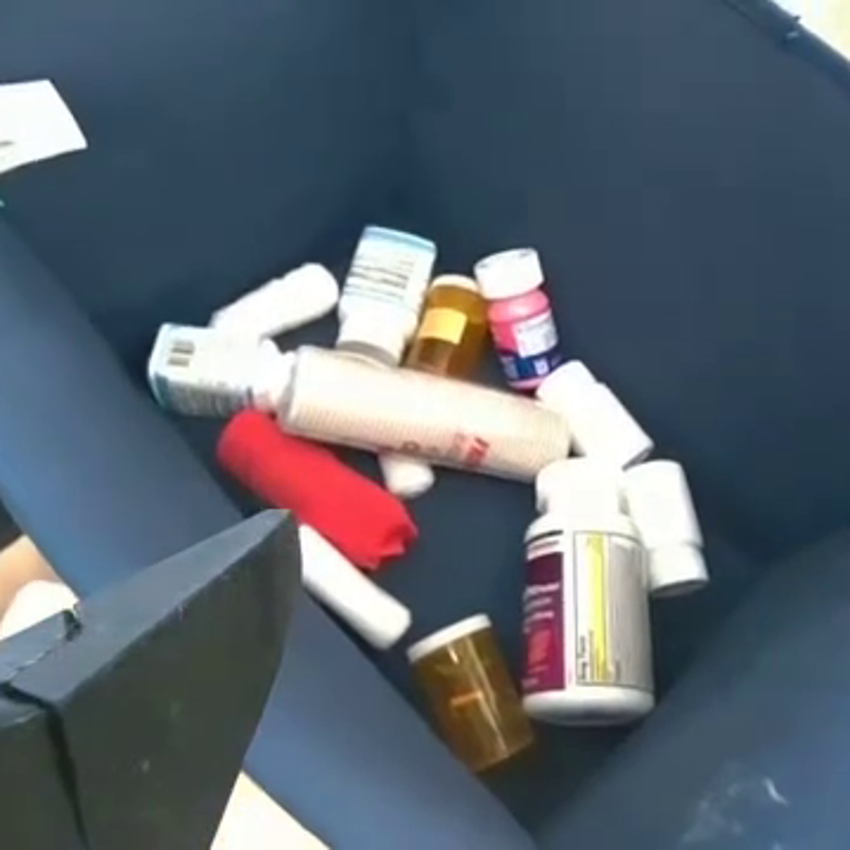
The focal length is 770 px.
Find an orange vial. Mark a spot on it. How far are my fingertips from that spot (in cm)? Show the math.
Where the fingertips would meet: at (600, 553), depth ≈ 10.9 cm
Orange vial: at (477, 687), depth ≈ 38.3 cm
Forward = object depth − fingertip depth = 38.3 − 10.9 = 27.4 cm
Right of the fingertips ≈ -3.4 cm
Down from the fingertips ≈ 11.4 cm
Distance = √(forward² + right² + down²) = √(27.4² + (-3.4)² + 11.4²) = 29.9 cm
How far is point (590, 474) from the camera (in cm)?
42.7
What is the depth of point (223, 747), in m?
0.084
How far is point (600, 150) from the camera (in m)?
0.385
